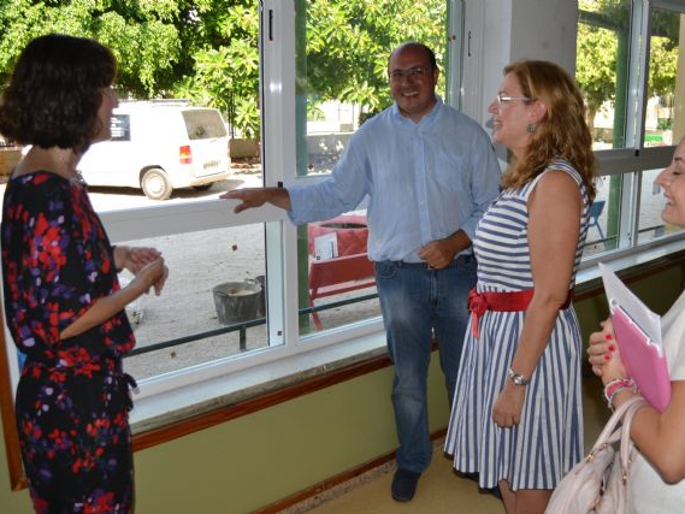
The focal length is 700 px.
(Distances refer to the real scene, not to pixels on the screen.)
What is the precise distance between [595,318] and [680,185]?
2.88 metres

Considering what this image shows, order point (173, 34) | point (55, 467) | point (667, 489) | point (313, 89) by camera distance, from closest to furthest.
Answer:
point (667, 489) → point (55, 467) → point (173, 34) → point (313, 89)

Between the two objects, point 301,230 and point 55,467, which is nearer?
point 55,467

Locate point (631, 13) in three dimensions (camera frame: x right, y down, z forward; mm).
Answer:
(1659, -1396, 4014)

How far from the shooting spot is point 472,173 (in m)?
2.37

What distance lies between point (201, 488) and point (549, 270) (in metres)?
1.29

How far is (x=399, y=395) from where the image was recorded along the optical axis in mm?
2506

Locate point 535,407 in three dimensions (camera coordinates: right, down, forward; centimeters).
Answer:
(46, 36, 167)

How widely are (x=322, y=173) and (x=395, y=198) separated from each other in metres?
0.33

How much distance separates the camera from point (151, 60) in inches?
79.9

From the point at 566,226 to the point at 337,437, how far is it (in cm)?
138

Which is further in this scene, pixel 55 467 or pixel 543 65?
pixel 543 65

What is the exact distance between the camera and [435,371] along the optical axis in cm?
287

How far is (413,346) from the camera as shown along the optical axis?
243 centimetres

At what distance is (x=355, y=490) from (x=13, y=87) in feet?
6.30

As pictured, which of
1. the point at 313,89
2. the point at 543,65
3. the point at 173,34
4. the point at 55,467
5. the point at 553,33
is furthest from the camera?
the point at 553,33

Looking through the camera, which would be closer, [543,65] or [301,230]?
[543,65]

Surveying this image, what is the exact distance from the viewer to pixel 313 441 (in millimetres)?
2467

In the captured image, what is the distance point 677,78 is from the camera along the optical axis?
15.0 feet

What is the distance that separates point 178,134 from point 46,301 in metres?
0.98

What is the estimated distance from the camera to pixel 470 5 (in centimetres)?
293

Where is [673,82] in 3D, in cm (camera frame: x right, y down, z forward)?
(215, -113, 455)

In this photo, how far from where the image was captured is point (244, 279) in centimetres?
241
